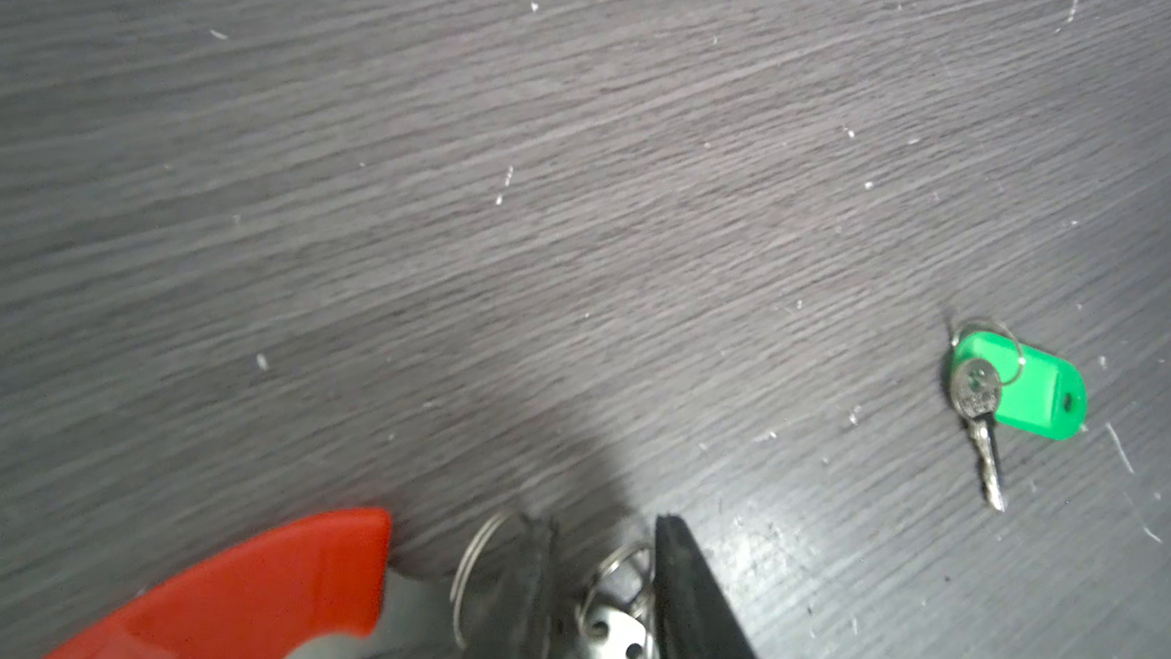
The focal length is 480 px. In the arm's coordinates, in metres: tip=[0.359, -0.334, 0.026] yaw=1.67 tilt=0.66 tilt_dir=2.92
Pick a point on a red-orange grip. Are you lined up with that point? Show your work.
Red-orange grip: pixel (176, 657)
Where the gripper would land if lowered straight down: (585, 529)
Error right in the image: about -0.072 m
Error up in the image: about -0.011 m
Image right, in the arm's axes = (cos(yaw), sin(yaw)) = (cos(1.67), sin(1.67)) = (-0.099, 0.995)
Image up, in the arm's axes = (-sin(yaw), cos(yaw)) = (-0.995, -0.099)
Move = error right * image right + error up * image up = -0.072 * (-0.099, 0.995) + (-0.011) * (-0.995, -0.099) = (0.018, -0.071) m
New position = tip + move = (0.359, -0.334) + (0.018, -0.071) = (0.377, -0.405) m
Length of the move = sqrt(0.018^2 + (-0.071)^2) = 0.073 m
Lined up (within 0.02 m)? 0.073 >= 0.02, so no
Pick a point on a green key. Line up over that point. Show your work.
Green key: pixel (1042, 405)
Where the gripper would land if lowered straight down: (585, 529)
Error right in the image: about 0.135 m
Error up in the image: about 0.022 m
Image right, in the arm's axes = (cos(yaw), sin(yaw)) = (cos(1.67), sin(1.67)) = (-0.099, 0.995)
Image up, in the arm's axes = (-sin(yaw), cos(yaw)) = (-0.995, -0.099)
Move = error right * image right + error up * image up = 0.135 * (-0.099, 0.995) + 0.022 * (-0.995, -0.099) = (-0.035, 0.132) m
New position = tip + move = (0.359, -0.334) + (-0.035, 0.132) = (0.324, -0.202) m
Length of the move = sqrt((-0.035)^2 + 0.132^2) = 0.137 m
Already lined up (within 0.02 m)? 0.137 >= 0.02, so no
